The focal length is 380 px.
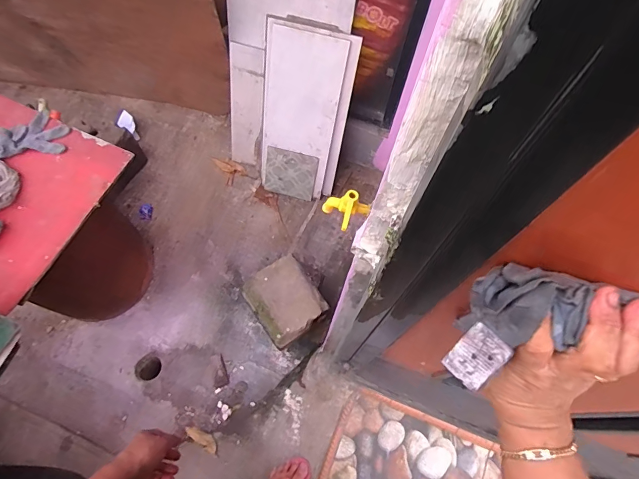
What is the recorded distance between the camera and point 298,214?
140.8 cm

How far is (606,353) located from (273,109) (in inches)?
46.29

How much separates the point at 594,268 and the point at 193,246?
1.233m

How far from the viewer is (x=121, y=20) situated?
1.200 metres

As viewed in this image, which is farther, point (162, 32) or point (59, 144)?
point (162, 32)

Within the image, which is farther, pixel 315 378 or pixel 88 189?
pixel 315 378

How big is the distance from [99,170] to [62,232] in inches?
5.90

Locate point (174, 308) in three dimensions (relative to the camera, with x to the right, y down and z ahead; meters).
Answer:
(-0.479, 0.228, 1.246)

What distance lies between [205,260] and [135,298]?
246 millimetres

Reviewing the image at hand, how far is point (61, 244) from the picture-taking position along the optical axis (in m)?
0.757

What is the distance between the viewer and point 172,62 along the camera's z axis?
1416 millimetres

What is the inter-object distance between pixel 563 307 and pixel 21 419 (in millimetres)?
1301

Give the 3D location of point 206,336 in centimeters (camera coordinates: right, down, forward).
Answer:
(-36.7, 31.2, 122.6)

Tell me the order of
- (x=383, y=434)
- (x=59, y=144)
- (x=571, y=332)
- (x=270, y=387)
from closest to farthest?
(x=571, y=332) → (x=59, y=144) → (x=383, y=434) → (x=270, y=387)

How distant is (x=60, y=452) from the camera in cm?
102.8

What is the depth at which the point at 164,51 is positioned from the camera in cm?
136.6

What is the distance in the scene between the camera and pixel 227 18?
1.160m

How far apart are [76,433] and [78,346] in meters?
0.245

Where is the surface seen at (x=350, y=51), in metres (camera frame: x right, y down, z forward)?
(0.089, -0.547, 1.114)

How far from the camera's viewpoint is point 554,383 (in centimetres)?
29.5

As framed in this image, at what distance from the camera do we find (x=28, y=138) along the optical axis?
0.806 meters

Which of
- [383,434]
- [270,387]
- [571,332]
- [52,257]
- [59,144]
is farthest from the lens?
[270,387]

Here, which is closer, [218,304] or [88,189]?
[88,189]
